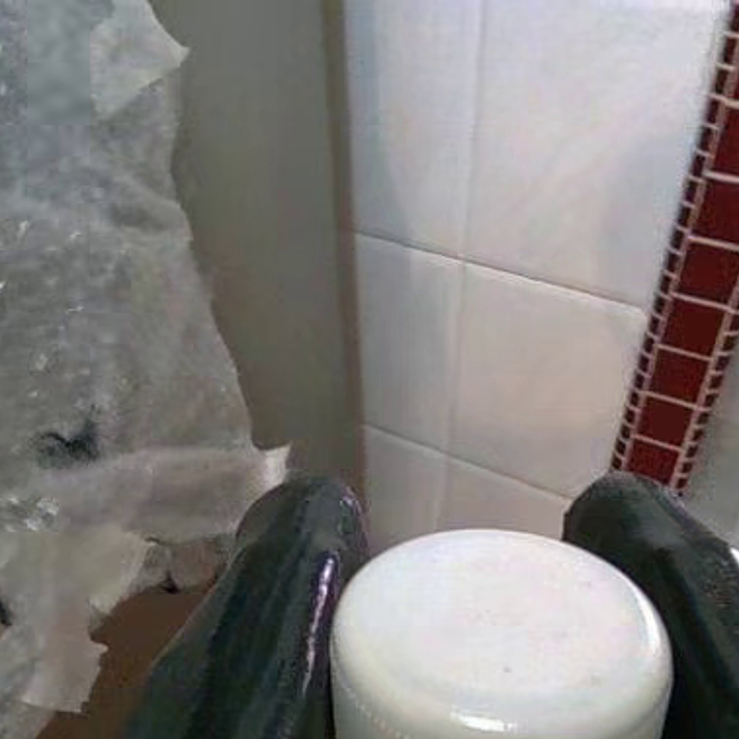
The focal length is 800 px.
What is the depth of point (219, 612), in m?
0.07
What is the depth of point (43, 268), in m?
0.30
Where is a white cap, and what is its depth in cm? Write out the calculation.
Position in the image: (499, 685)
Endpoints: (335, 719), (663, 719)
Apparent size = 663 - 335 = 328 px
Real size ~ 2.6 cm
Distance from the camera = focal length * real size / apparent size = 800 * 2.6 / 328 = 6.3 cm
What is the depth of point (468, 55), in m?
0.59
